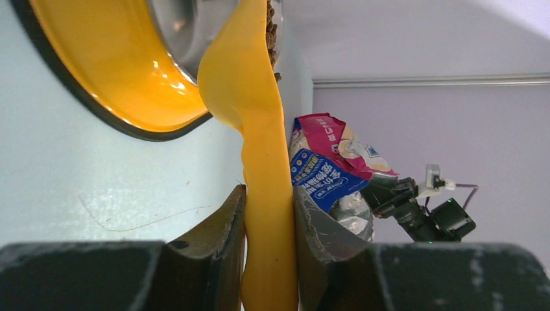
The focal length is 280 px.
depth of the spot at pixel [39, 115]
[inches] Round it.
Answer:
Close to 6 in.
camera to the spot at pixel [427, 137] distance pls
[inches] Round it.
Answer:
Looks like 39 in.
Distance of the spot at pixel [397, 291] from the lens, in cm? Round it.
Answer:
Approximately 3 cm.
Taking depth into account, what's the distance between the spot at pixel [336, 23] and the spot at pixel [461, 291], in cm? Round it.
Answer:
My estimate is 73 cm.
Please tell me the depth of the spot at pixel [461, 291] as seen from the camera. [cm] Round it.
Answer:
I'd say 3 cm.
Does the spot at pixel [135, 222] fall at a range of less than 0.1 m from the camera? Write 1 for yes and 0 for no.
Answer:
0
